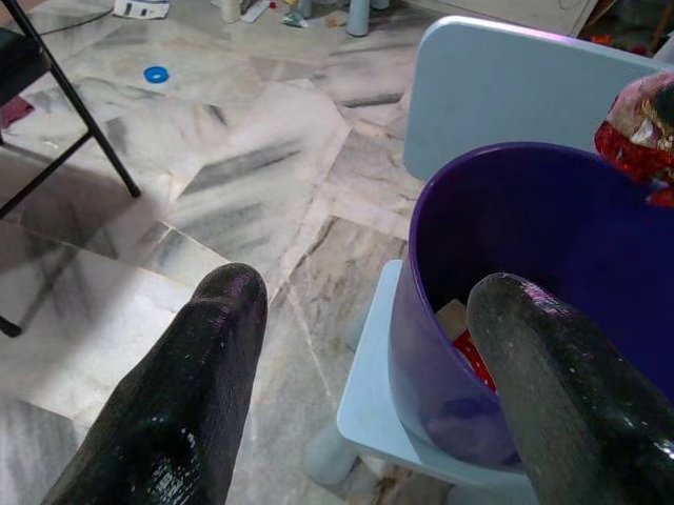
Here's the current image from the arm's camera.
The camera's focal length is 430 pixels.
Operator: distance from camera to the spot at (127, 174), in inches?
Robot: Its depth is about 40.6 in.
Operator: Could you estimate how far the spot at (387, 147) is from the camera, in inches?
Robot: It's roughly 50.1 in from the lens.
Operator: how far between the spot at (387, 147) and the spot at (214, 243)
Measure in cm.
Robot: About 58.4 cm apart.
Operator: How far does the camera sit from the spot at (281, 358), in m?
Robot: 0.870 m from the camera.
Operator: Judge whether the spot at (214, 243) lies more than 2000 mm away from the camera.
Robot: no
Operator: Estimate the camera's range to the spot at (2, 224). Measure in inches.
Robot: Around 38.9 in.
